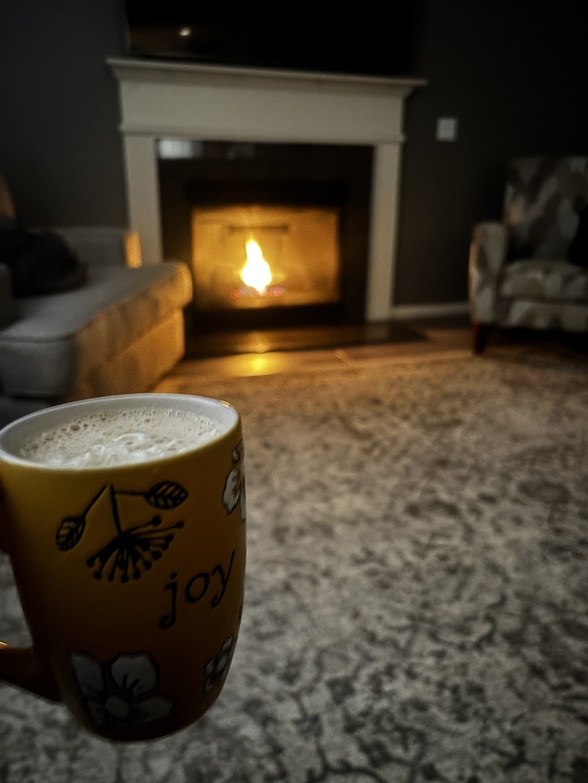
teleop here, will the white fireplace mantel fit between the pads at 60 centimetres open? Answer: no
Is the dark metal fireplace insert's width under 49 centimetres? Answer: no
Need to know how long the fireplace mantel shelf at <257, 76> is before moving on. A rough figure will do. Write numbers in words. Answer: one hundred forty-six centimetres
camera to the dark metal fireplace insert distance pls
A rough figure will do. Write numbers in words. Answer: four hundred six centimetres
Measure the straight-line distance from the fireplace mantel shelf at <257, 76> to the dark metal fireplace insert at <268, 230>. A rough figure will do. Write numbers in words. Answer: seventy-seven centimetres
